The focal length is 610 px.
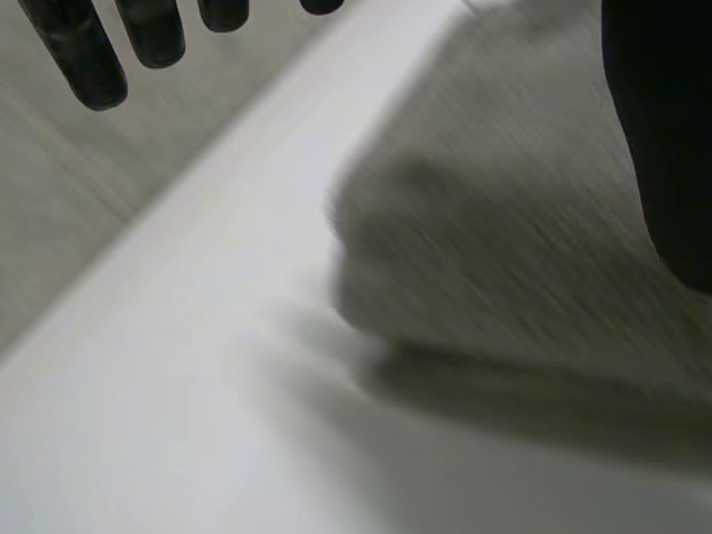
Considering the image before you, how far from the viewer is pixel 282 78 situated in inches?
27.38

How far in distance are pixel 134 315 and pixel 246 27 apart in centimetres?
39.4

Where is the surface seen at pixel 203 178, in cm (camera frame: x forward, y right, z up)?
(59.4, -15.0, 8.8)

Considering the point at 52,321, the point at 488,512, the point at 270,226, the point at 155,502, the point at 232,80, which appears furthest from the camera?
the point at 232,80

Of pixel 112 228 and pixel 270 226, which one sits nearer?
pixel 270 226

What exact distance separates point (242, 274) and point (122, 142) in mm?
336

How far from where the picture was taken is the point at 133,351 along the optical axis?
0.396m

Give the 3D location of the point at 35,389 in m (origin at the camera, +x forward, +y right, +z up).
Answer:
(0.466, -0.247, -0.095)

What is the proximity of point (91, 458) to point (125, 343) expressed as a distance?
0.326 ft

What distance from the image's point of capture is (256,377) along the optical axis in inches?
11.43

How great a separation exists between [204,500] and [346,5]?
2.135 ft

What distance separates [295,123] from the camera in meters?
0.529

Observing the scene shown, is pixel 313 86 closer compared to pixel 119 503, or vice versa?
pixel 119 503

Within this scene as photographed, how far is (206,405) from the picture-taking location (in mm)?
300

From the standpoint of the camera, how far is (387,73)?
1.537 ft

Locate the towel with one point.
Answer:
[571, 232]

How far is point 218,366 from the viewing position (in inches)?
12.46

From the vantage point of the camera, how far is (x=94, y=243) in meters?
0.631
